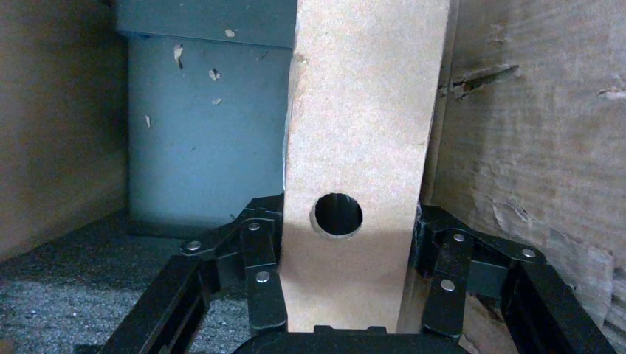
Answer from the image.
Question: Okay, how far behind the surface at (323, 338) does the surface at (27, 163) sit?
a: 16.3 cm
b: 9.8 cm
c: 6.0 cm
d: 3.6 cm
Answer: a: 16.3 cm

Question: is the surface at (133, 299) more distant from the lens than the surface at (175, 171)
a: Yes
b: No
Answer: b: No

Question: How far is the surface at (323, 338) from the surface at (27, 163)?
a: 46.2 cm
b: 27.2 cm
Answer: b: 27.2 cm

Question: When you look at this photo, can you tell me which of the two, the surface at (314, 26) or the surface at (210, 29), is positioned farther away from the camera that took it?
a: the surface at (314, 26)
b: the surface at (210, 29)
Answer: b: the surface at (210, 29)

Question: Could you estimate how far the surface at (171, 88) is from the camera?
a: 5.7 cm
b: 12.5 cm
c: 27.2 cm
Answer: c: 27.2 cm

